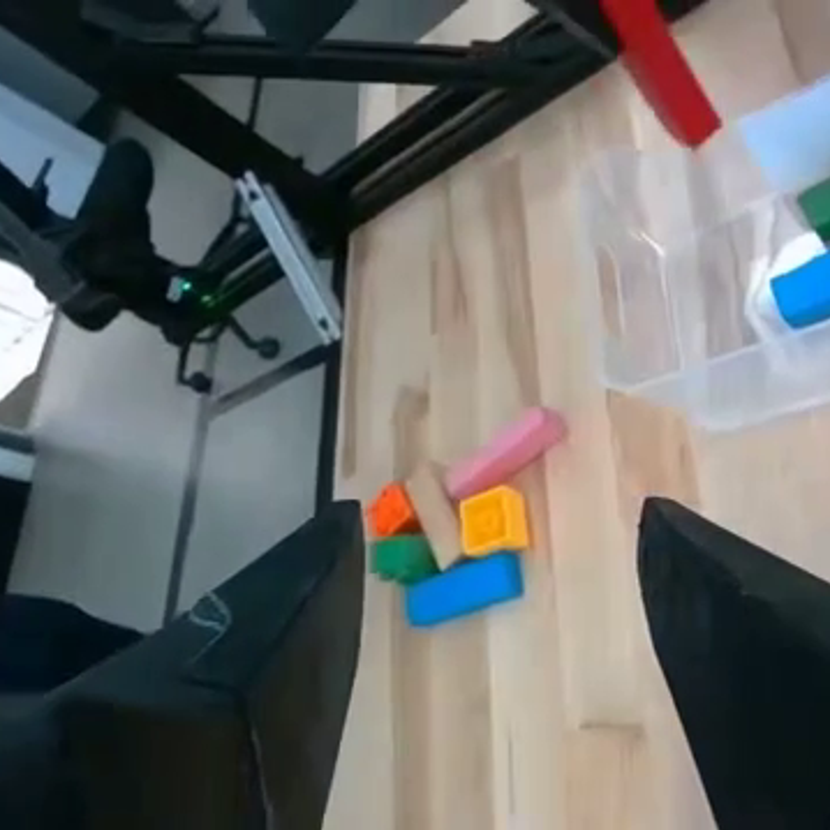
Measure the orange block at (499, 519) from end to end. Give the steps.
True span ≈ 3.8 cm
Edges: (462, 525), (525, 515)
Apparent span = √((525 − 462)² + (525 − 515)²) = 64 px
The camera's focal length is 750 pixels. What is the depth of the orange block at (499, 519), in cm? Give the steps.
Depth = focal length × true span / apparent span = 750 × 3.8 / 64 = 44.5 cm
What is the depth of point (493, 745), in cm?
39.7
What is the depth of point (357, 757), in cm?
45.7
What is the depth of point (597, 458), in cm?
41.7
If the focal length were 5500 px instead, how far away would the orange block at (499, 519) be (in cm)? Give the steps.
Depth = focal length × true span / apparent span = 5500 × 3.8 / 64 = 326.6 cm
